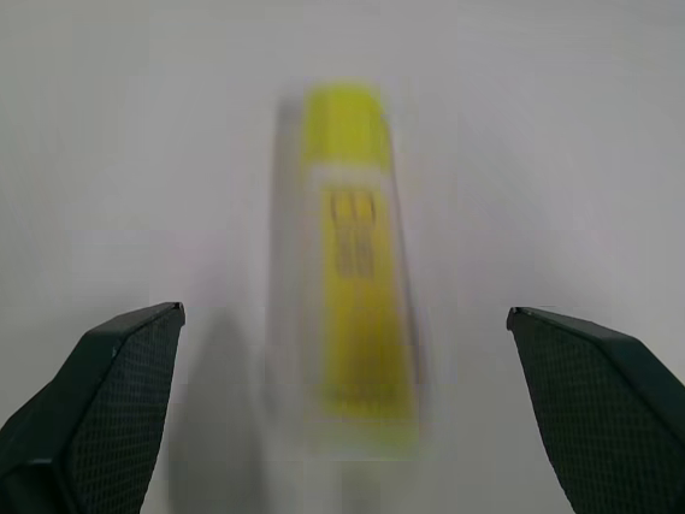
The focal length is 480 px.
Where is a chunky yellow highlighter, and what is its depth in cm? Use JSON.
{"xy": [360, 354], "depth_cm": 11.5}
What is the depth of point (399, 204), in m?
0.149
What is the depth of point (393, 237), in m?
0.141
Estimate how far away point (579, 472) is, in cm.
7.5
